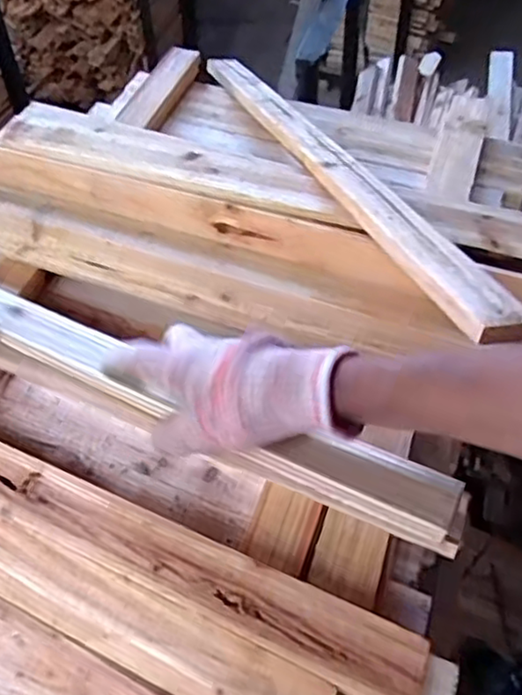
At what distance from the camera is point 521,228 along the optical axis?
558mm

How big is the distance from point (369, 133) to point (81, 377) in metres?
0.45

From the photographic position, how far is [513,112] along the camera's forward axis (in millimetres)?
1299

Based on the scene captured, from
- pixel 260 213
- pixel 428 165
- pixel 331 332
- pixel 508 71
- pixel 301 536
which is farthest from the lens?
pixel 508 71

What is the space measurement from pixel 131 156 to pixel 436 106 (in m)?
0.87

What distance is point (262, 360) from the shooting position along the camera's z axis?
16.03 inches

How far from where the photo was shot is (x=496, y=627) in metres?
1.32

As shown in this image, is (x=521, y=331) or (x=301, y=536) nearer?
(x=521, y=331)

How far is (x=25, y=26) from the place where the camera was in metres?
2.37

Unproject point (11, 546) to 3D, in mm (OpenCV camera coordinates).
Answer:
(-160, 125, 423)

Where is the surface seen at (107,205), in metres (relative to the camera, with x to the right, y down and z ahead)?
(-0.147, -0.137, 0.608)

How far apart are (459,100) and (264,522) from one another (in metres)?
0.51

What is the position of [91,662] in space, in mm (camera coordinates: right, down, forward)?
(-96, 174, 389)

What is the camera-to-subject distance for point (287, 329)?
21.01 inches

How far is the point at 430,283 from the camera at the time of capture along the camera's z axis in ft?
1.49

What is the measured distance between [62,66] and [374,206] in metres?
2.45

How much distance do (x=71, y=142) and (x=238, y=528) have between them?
39.7 centimetres

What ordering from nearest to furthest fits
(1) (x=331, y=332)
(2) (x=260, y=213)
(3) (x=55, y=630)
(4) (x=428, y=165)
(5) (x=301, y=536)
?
(3) (x=55, y=630)
(5) (x=301, y=536)
(1) (x=331, y=332)
(2) (x=260, y=213)
(4) (x=428, y=165)

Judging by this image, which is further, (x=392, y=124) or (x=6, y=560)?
(x=392, y=124)

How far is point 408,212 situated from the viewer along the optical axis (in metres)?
0.52

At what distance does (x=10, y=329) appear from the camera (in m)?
0.51

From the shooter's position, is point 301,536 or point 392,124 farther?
point 392,124

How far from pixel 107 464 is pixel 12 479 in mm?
87
